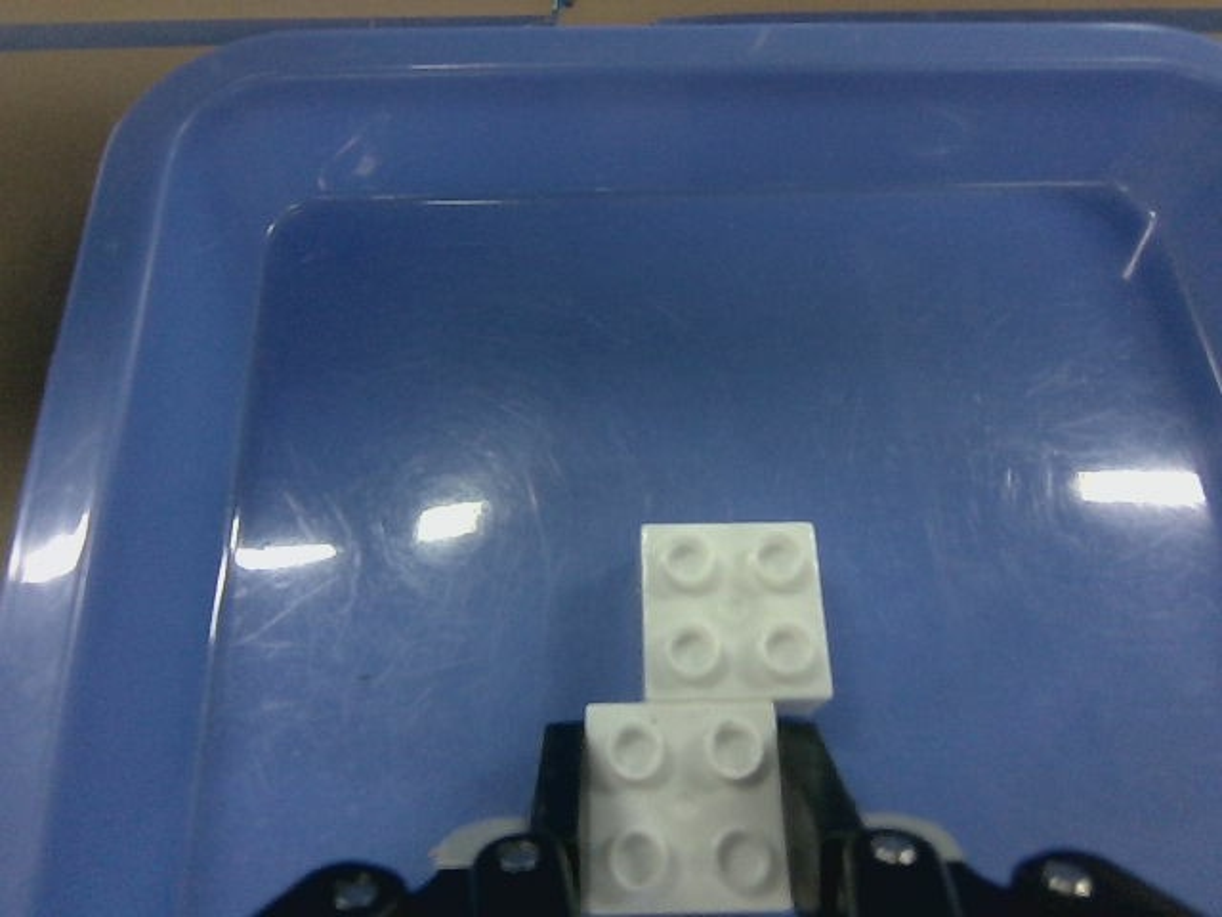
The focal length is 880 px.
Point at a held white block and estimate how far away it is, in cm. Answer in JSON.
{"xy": [686, 812], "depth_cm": 14.2}
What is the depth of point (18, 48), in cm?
23.8
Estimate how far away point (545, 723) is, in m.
0.167
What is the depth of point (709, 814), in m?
0.142
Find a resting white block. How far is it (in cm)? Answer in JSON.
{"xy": [739, 608], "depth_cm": 15.7}
